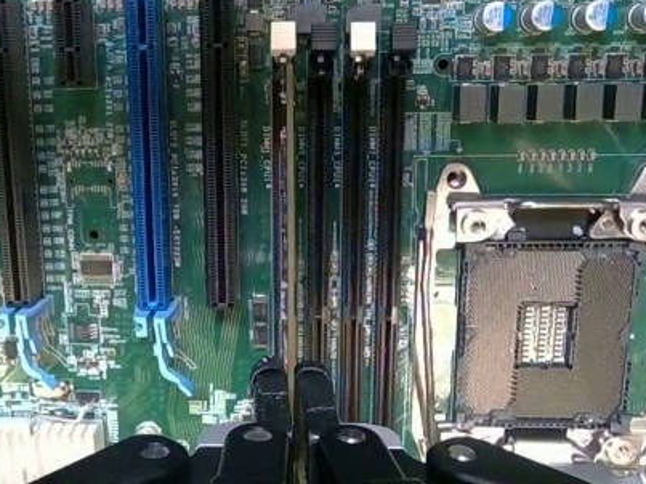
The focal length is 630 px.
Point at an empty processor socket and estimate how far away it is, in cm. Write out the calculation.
Position in the image: (547, 319)
Opposite edges: (460, 332), (627, 332)
Size in pixels = 627 - 460 = 167 px
True size ~ 4.8 cm
Depth = focal length * true size / size in pixels = 630 * 4.8 / 167 = 18.1 cm
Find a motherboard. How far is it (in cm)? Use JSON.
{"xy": [90, 207], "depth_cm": 19.1}
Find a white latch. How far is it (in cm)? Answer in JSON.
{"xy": [281, 39], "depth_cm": 16.5}
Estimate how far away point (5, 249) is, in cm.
18.7
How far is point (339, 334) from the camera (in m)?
0.190
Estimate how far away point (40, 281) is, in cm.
19.5
